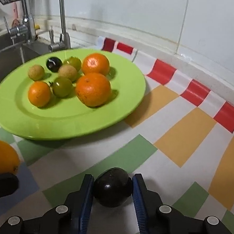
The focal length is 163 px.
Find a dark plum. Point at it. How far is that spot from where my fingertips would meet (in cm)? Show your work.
Where the fingertips would meet: at (114, 179), depth ~ 12.9 cm
Dark plum: at (113, 187), depth ~ 10.6 cm
Ahead = object depth - fingertip depth = 10.6 - 12.9 = -2.3 cm
Right of the fingertips ~ -0.1 cm
Down from the fingertips ~ -0.1 cm
Total distance = sqrt(ahead**2 + right**2 + down**2) = sqrt((-2.3)**2 + (-0.1)**2 + (-0.1)**2) = 2.3 cm
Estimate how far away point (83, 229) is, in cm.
7.0
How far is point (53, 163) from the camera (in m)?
0.146
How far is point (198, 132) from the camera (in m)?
0.182
